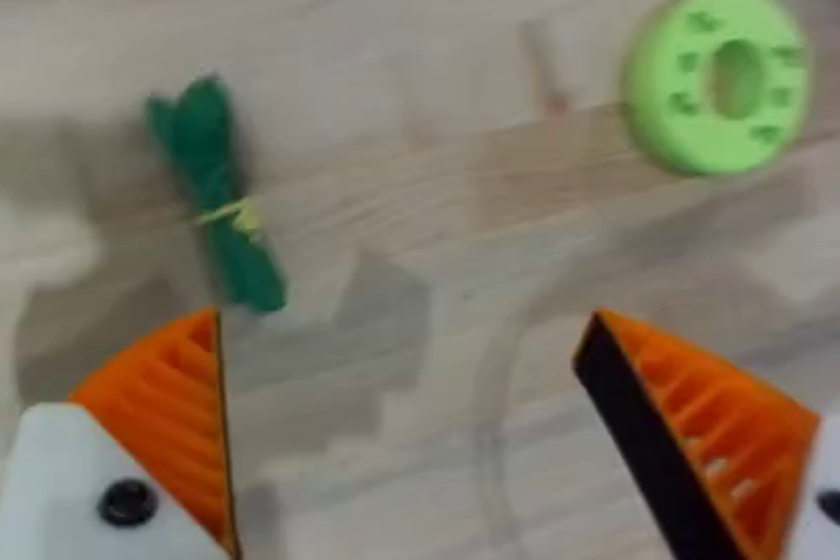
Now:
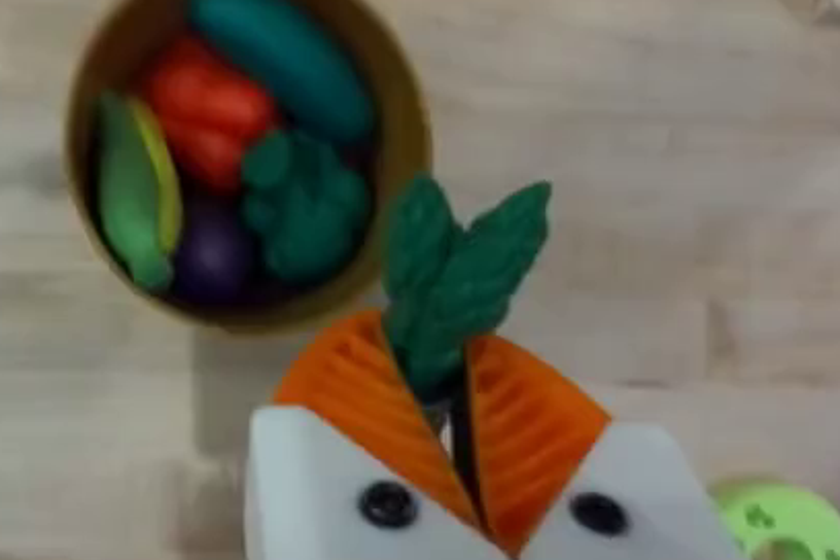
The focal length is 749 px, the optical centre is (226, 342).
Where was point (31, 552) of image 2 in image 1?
out of view
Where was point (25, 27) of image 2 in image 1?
out of view
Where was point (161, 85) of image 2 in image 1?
out of view
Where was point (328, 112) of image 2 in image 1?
out of view
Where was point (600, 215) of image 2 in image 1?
out of view
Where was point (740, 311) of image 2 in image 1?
out of view
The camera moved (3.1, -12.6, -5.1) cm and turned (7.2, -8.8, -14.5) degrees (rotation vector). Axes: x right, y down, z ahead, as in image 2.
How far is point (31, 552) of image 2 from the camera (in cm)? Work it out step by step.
In image 1: out of view, so can't triangulate
Depth ≈ 37.8 cm
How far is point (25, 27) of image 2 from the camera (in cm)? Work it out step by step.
In image 1: out of view, so can't triangulate
Depth ≈ 38.1 cm
